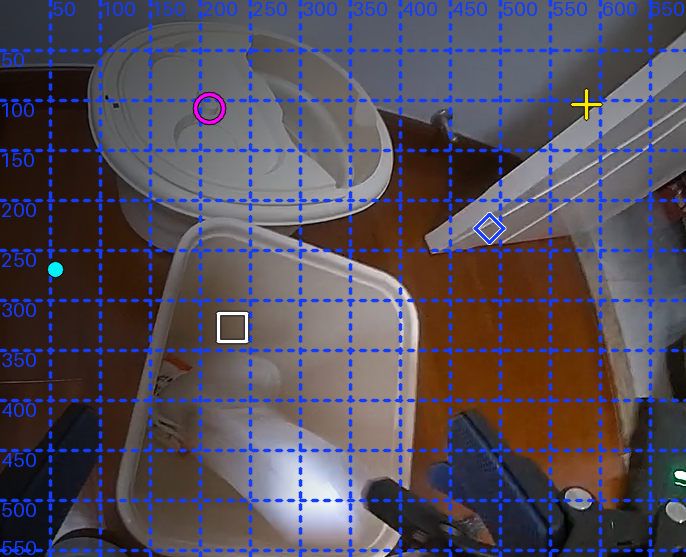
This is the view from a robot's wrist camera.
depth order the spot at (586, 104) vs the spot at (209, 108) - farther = spot at (586, 104)
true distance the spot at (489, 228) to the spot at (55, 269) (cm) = 73.3
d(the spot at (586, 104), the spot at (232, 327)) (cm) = 100.8
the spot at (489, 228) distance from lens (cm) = 77.7
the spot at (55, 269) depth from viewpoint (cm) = 42.7
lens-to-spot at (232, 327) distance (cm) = 42.7
